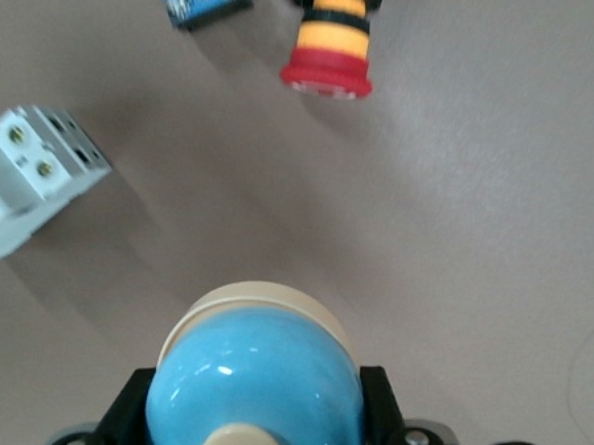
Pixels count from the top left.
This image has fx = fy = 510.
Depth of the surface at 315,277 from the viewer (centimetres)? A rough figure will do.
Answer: about 25cm
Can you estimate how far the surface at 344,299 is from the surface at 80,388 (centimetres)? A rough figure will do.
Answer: about 15cm
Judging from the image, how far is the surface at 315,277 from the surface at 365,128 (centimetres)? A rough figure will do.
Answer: about 7cm
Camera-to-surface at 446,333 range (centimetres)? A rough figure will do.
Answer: about 25cm
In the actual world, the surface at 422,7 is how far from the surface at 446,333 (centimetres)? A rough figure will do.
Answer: about 15cm
